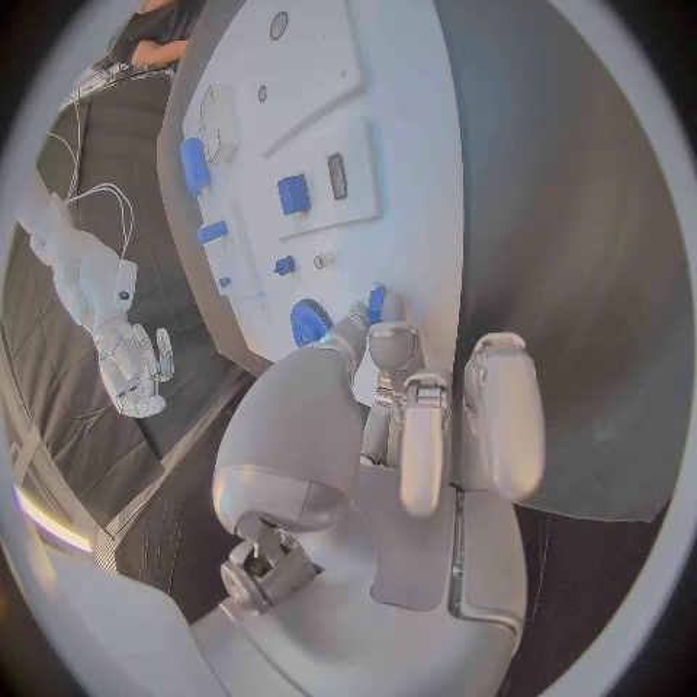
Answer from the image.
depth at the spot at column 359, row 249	0.141 meters.
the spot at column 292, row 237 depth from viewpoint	0.173 meters.
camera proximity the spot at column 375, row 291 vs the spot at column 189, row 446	The spot at column 375, row 291.
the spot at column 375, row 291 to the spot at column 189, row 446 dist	1.320 meters.
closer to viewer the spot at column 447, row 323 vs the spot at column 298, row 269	The spot at column 447, row 323.
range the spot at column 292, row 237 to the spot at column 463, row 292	0.154 meters.
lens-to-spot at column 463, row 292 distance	0.115 meters.
